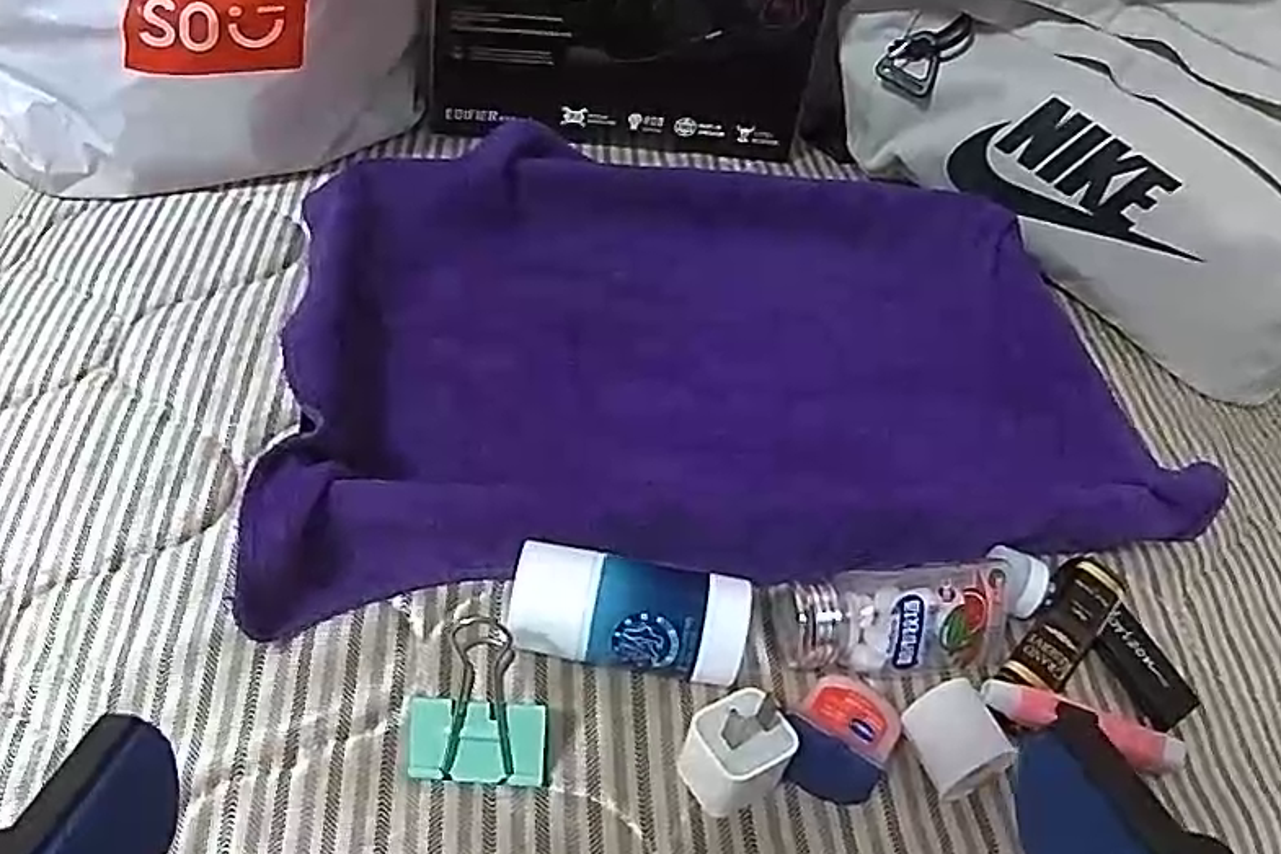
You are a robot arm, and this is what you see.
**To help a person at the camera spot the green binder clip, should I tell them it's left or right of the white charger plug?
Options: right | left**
left

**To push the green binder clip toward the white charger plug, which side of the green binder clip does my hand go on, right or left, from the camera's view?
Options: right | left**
left

